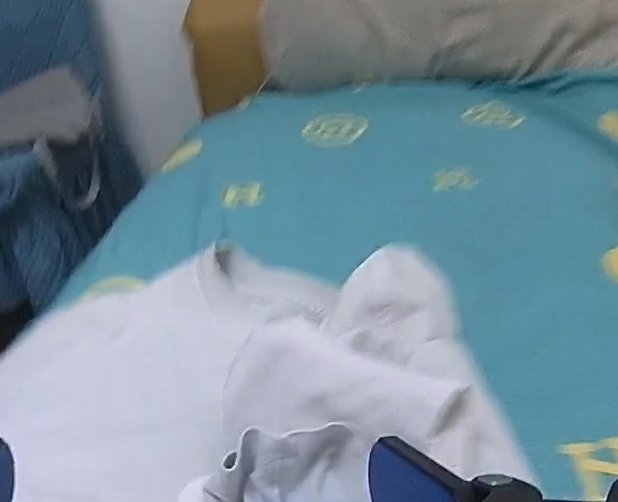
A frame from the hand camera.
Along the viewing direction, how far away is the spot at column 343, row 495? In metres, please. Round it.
0.26 m
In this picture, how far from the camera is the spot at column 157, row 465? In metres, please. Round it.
0.30 m
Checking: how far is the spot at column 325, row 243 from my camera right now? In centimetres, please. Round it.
53 cm
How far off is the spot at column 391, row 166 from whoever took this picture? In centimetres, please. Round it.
66 cm
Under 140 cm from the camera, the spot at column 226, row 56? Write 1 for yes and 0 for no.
1
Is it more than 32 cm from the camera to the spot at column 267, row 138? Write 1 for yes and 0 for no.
1
